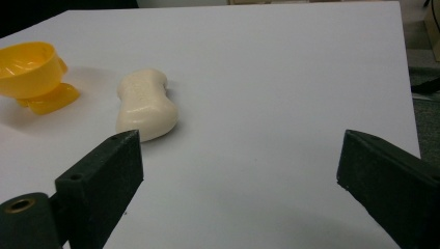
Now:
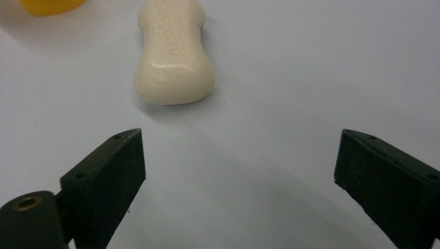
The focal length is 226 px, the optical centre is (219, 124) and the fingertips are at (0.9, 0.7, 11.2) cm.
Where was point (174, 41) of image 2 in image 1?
[142, 94]
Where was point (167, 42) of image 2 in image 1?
[137, 95]
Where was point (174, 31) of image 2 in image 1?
[142, 88]
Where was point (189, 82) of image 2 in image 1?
[156, 117]
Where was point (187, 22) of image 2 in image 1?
[151, 81]
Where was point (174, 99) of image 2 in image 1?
[147, 132]
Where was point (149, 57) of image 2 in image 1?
[125, 108]
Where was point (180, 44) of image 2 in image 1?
[146, 94]
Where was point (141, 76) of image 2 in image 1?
[120, 121]
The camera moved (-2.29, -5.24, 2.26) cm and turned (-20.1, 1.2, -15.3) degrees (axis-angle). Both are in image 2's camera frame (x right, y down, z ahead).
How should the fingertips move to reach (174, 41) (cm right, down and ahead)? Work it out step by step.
Same point in image 1: (142, 94)
Lens distortion: small
With the camera's turn undone = (142, 94) rotated by (20.1, -1.2, 15.3) degrees = (150, -18)
Disparity in y = -18 - 41 = -59 px
Pixels from centre = -18 - 124 = -142 px
Depth = (focal length * move down - pixels from centre * move ahead) / disparity = (226 * (-5.24) - (-142) * 2.26) / (-59) = (-1184.24 - (-320.92)) / (-59) = -863.32 / (-59) = 14.6 cm
Right of the camera = (x - centre x) * depth / focal length = (174 - 219) * 14.6 / 226 = -2.9 cm
Down from the camera = (y - centre y) * depth / focal length = (41 - 124) * 14.6 / 226 = -5.4 cm
Offset = (right, down, depth) - fingertips = (-2.9, -5.4, 14.6) - (0.9, 0.7, 11.2) = (-3.8, -6.1, 3.4) cm
Would closing now pinch that exact spot? no
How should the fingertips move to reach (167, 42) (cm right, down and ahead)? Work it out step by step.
Same point in image 1: (137, 95)
Lens distortion: small
With the camera's turn undone = (137, 95) rotated by (20.1, -1.2, 15.3) degrees = (144, -19)
Disparity in y = -19 - 42 = -61 px
Pixels from centre = -19 - 124 = -143 px
Depth = (focal length * move down - pixels from centre * move ahead) / disparity = (226 * (-5.24) - (-143) * 2.26) / (-61) = (-1184.24 - (-323.18)) / (-61) = -861.06 / (-61) = 14.1 cm
Right of the camera = (x - centre x) * depth / focal length = (167 - 219) * 14.1 / 226 = -3.2 cm
Down from the camera = (y - centre y) * depth / focal length = (42 - 124) * 14.1 / 226 = -5.1 cm
Offset = (right, down, depth) - fingertips = (-3.2, -5.1, 14.1) - (0.9, 0.7, 11.2) = (-4.1, -5.8, 2.9) cm
Would closing now pinch that exact spot? no
